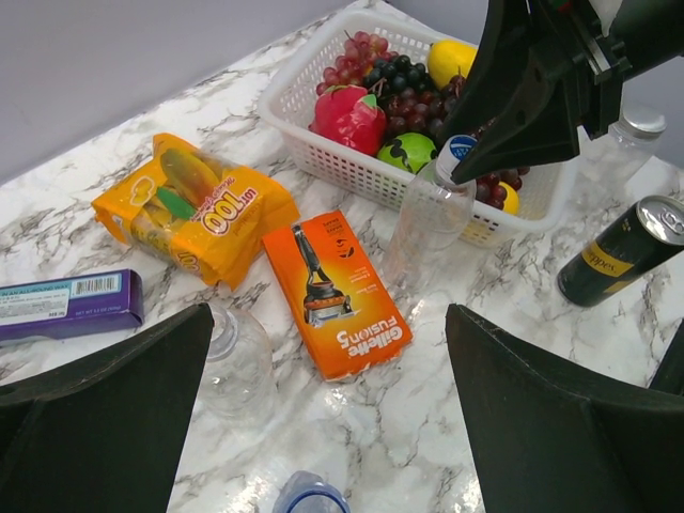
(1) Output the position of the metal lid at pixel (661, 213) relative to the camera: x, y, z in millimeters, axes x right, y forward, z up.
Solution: (285, 373, 44)
